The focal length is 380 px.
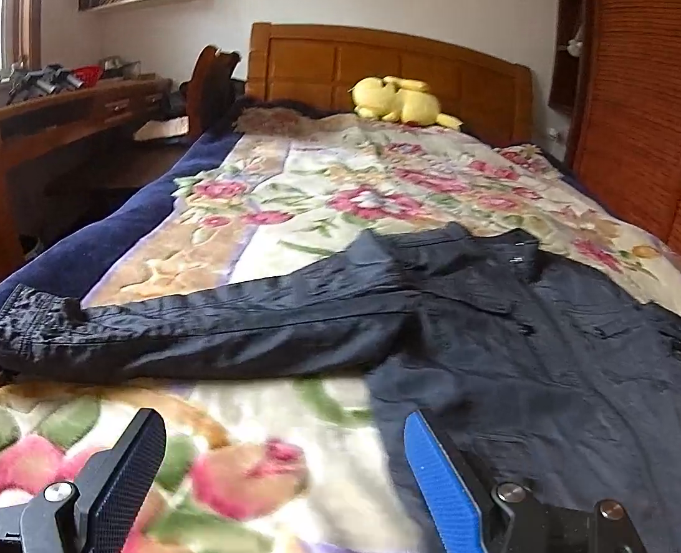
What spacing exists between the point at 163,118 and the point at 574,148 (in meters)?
1.853

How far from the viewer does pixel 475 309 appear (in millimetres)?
395

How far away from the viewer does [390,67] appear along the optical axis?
5.364 feet

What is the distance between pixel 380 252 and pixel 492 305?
140 mm

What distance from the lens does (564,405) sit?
27.8cm

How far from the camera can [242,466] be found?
0.217 m

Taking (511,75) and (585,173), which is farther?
(511,75)

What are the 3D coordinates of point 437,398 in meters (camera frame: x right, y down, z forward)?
(0.075, 0.090, 0.274)

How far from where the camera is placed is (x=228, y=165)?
864mm

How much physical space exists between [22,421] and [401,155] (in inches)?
47.20

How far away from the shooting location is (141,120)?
4.627 ft

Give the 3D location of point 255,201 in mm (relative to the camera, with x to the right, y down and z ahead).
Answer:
(-148, -136, 671)

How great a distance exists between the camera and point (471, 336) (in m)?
0.349

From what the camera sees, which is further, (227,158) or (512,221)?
(227,158)

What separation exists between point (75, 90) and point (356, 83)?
3.964 feet

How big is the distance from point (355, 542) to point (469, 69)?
199.2 cm

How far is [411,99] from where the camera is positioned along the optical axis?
57.79 inches

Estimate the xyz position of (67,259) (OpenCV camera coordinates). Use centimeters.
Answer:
(-33.7, -3.0, 39.2)

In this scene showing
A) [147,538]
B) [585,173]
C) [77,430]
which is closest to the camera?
[147,538]

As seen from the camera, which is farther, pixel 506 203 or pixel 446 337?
pixel 506 203

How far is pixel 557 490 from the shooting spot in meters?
0.197

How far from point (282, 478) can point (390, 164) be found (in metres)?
0.971

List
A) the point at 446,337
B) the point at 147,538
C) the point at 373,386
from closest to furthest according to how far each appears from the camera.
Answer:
the point at 147,538 → the point at 373,386 → the point at 446,337
